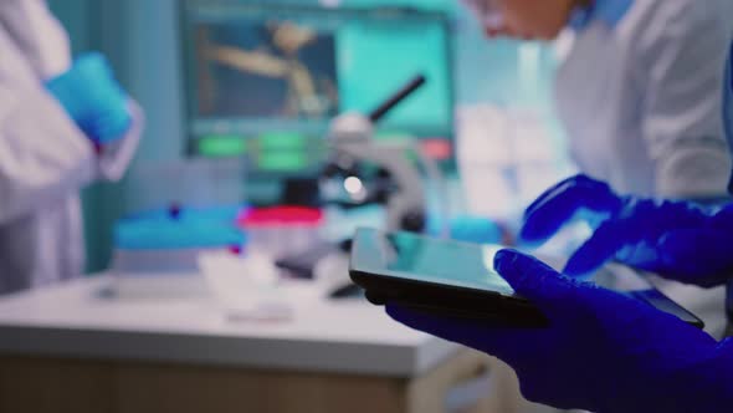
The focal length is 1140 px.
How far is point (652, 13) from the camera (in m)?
1.28
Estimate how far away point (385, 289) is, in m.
0.81
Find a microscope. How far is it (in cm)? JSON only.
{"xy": [369, 188], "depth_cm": 152.9}
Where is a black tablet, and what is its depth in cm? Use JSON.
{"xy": [466, 279], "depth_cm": 84.3}
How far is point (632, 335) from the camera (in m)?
0.81
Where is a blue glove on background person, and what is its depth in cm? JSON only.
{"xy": [93, 98], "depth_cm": 153.5}
